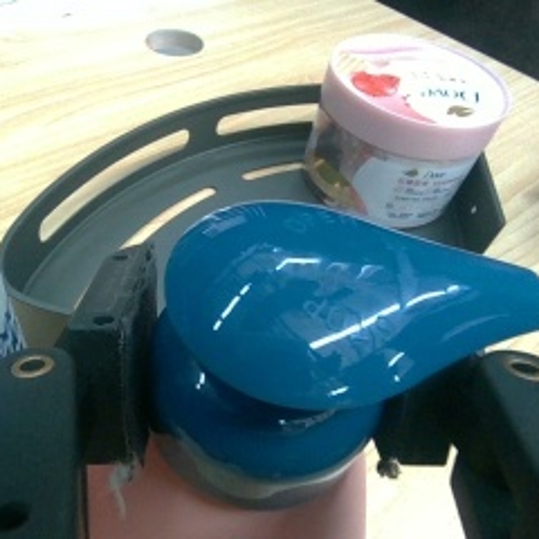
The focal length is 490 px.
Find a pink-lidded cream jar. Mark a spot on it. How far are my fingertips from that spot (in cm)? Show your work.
Where the fingertips would meet: pixel (246, 302), depth ~ 11.4 cm
Pink-lidded cream jar: pixel (414, 102), depth ~ 24.2 cm
Ahead = object depth - fingertip depth = 24.2 - 11.4 = 12.8 cm
Right of the fingertips ~ 9.5 cm
Down from the fingertips ~ -9.1 cm
Distance = sqrt(ahead**2 + right**2 + down**2) = sqrt(12.8**2 + 9.5**2 + (-9.1)**2) = 18.4 cm
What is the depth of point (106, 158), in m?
0.25
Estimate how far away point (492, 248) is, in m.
0.28
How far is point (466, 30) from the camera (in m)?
1.19
